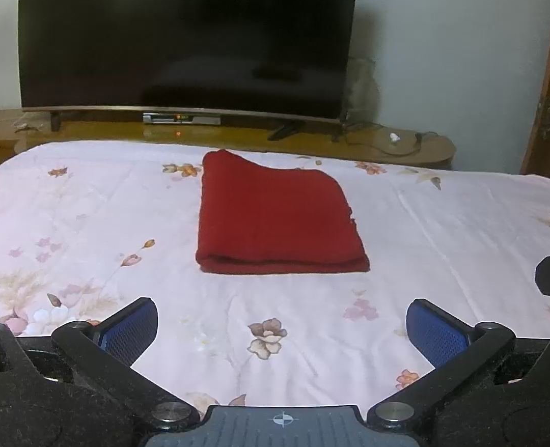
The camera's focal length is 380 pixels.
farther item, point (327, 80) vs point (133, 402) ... Point (327, 80)
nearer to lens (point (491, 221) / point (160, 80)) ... Point (491, 221)
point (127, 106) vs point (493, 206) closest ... Point (493, 206)
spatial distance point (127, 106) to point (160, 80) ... 15.4 centimeters
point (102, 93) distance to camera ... 116.6 centimeters
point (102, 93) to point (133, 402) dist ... 133.5 centimeters
